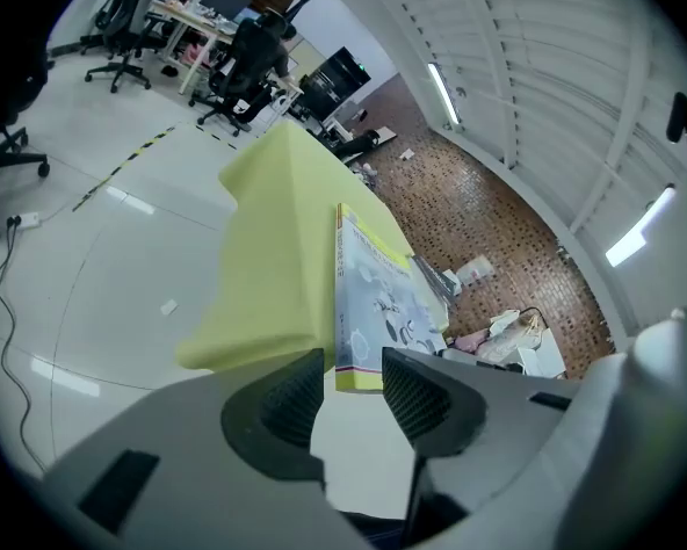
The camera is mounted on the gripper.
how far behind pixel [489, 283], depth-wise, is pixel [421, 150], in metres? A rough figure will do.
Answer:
1.4
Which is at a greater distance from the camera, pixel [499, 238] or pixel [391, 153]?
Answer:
pixel [391, 153]
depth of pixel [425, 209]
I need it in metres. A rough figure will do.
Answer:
3.1
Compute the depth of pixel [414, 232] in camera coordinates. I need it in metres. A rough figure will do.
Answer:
3.2
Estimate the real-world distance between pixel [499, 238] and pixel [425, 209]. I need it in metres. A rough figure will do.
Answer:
1.5
